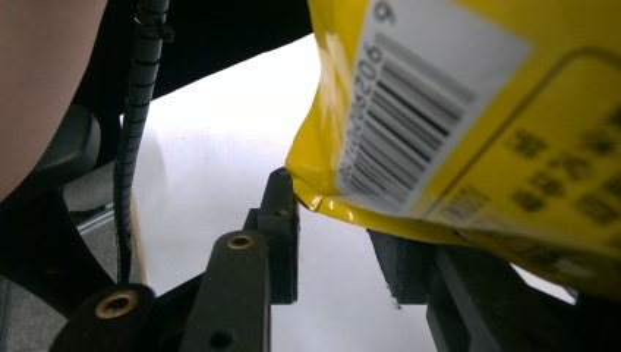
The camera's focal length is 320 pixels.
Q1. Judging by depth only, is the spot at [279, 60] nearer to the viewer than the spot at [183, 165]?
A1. no

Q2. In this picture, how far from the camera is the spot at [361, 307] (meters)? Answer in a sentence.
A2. Along the camera's viewing axis, the spot at [361, 307] is 0.187 meters out.

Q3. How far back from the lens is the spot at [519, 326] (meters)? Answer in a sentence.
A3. In camera coordinates, the spot at [519, 326] has a depth of 0.051 meters.

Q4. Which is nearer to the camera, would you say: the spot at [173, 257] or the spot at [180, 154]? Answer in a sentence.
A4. Of the spot at [173, 257] and the spot at [180, 154], the camera is closer to the spot at [173, 257].

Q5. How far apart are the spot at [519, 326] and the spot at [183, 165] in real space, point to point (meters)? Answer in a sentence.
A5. The segment joining the spot at [519, 326] and the spot at [183, 165] has a length of 0.285 meters.

